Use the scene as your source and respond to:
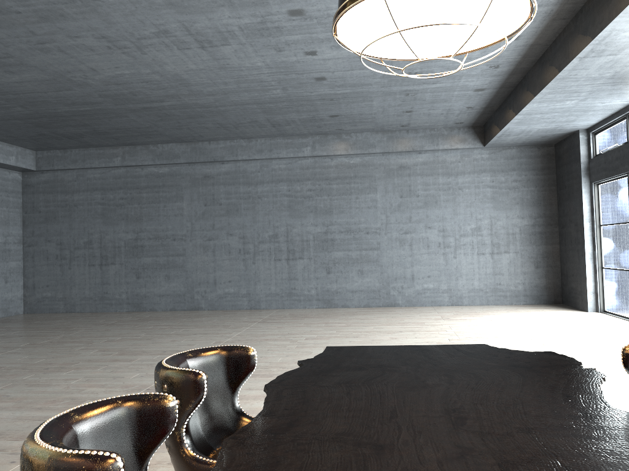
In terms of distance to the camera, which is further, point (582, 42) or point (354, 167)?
point (354, 167)

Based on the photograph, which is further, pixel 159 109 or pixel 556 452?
pixel 159 109

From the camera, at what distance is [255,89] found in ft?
31.6

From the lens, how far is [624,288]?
10.2m

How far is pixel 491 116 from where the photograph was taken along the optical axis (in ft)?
39.8

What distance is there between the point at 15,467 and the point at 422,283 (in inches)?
418

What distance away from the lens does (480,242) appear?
1318 centimetres

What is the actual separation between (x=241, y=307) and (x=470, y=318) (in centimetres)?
580

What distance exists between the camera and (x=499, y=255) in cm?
1312

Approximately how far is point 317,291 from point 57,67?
25.7 feet

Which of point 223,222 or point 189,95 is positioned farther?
point 223,222

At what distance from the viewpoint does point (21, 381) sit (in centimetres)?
655

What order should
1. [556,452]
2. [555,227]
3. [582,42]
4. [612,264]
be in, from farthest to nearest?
[555,227] → [612,264] → [582,42] → [556,452]

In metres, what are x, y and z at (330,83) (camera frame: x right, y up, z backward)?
(0.27, 2.53, -9.40)

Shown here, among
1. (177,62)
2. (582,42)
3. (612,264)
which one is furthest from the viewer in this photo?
(612,264)

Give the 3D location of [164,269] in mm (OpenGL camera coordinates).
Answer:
(-3884, -1028, -14143)

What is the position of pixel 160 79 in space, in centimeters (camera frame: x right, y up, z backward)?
(-252, 246, -888)

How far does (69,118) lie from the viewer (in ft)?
36.6

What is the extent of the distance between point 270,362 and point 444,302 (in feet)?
23.2

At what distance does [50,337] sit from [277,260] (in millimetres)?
5545

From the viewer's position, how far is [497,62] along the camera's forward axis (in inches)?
338

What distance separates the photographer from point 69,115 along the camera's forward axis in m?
11.0

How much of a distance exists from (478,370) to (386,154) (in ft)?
37.5
